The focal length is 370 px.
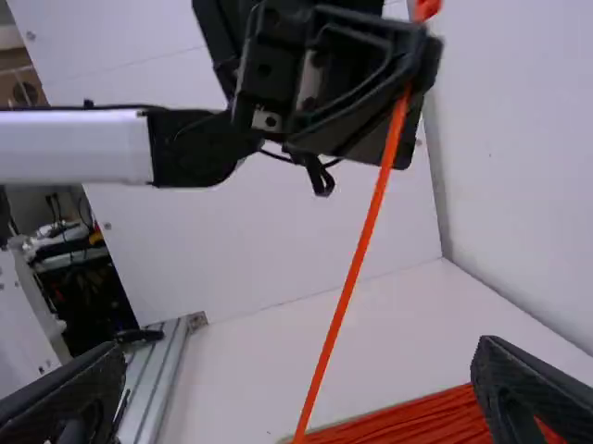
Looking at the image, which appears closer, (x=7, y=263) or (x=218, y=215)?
(x=7, y=263)

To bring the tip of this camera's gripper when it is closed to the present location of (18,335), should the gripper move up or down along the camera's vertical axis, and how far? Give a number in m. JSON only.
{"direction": "down", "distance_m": 0.066}

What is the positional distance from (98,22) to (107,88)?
0.121 meters

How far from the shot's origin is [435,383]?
0.551 metres

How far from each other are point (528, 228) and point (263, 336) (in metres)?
0.552

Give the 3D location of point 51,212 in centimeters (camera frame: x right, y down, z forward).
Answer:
(-115.7, -6.6, 169.0)

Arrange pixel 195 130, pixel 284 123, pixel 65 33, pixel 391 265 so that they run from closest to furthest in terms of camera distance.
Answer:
pixel 284 123 → pixel 195 130 → pixel 65 33 → pixel 391 265

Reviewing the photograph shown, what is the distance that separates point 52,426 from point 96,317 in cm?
205.2

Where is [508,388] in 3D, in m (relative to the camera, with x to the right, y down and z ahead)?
(0.046, 0.036, 0.079)

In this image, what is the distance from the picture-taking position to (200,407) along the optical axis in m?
0.616

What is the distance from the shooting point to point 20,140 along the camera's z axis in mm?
263

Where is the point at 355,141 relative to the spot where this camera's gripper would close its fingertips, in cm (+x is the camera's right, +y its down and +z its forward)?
(2.6, -7.4, 7.1)

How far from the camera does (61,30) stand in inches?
27.38

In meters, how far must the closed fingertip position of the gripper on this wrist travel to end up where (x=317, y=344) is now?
0.646

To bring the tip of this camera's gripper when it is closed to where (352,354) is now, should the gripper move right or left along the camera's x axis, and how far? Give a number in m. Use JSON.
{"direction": "right", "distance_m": 0.098}

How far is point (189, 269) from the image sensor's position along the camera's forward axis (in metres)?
0.842

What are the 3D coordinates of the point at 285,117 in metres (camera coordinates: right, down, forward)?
(-0.006, -0.057, 0.193)

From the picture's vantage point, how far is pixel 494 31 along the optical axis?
0.594m

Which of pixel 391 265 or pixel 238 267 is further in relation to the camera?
pixel 391 265

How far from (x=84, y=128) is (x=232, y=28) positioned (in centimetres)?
12.8

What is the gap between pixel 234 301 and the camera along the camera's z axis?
0.876 m

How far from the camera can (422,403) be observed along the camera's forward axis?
50.9cm

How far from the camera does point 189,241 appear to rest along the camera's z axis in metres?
0.826

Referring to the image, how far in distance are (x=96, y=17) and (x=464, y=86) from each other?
28.70 inches

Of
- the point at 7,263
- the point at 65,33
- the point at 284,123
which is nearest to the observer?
the point at 284,123

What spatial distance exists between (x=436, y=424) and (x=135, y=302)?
2.237ft
